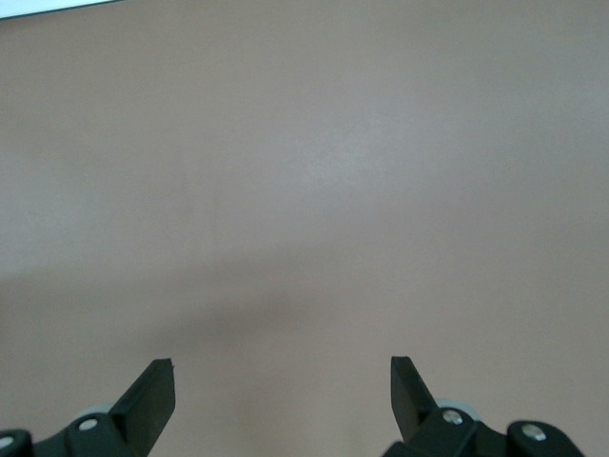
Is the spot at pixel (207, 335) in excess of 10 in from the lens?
yes

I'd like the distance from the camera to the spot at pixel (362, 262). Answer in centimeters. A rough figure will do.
It's roughly 64 cm from the lens.

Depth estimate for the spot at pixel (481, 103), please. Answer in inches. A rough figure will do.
Maybe 24 in.

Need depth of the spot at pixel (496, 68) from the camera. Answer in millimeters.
Roughly 610 mm.

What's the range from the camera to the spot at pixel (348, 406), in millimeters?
Its depth is about 662 mm.

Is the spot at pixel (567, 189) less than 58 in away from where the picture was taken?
yes

